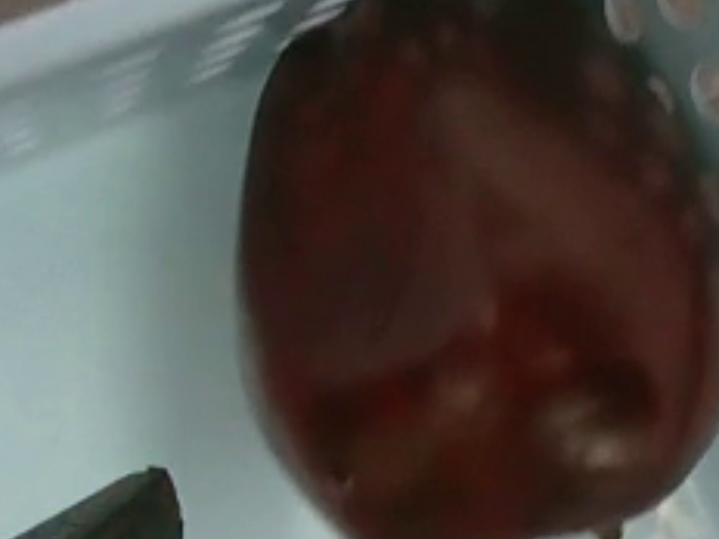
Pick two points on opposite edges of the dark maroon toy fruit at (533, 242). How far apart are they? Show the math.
Actual size ~ 7.1 cm
Endpoints: (243, 330), (718, 187)
Size in the image = sqrt((718 - 243)**2 + (330 - 187)**2) = 496 px
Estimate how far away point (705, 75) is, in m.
0.179
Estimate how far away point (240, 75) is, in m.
0.195
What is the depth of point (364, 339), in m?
0.154
